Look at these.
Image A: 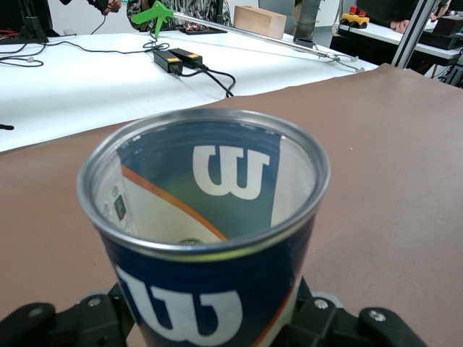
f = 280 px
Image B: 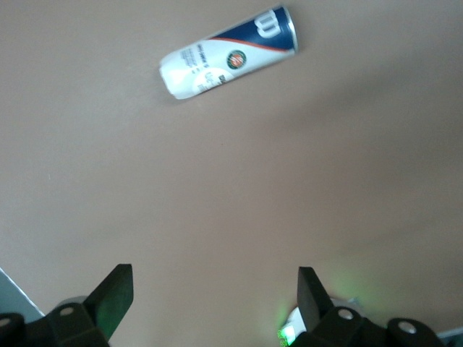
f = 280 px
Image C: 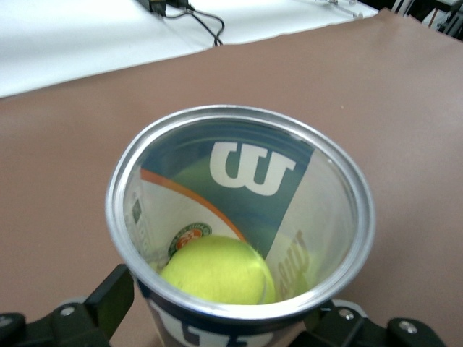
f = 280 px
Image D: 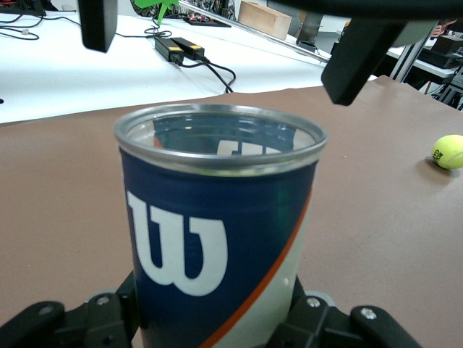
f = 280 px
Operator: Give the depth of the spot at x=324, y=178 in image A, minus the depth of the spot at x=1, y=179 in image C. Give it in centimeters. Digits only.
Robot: -21.3
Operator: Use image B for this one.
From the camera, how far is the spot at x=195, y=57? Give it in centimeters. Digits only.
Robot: 42.3
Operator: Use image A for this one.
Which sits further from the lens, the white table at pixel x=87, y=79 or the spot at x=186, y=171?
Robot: white table at pixel x=87, y=79
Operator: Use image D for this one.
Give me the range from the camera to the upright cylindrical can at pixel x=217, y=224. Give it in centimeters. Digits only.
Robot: 8.1
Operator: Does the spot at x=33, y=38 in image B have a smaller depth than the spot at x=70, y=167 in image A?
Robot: no
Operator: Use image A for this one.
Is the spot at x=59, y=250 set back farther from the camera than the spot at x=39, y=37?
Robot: no
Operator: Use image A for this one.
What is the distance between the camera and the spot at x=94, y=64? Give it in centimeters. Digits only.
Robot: 73.9
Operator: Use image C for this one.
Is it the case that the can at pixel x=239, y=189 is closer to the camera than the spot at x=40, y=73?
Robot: yes
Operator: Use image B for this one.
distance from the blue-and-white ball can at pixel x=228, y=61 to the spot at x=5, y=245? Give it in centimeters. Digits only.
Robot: 65.6
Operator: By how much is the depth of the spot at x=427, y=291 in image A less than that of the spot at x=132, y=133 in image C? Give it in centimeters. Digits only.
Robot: 8.7
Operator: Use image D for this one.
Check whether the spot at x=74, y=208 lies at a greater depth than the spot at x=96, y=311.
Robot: yes
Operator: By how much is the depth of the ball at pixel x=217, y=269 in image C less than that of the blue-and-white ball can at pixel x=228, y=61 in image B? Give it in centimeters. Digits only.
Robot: 26.4
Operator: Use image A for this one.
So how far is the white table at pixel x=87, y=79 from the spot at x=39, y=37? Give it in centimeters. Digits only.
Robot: 36.3
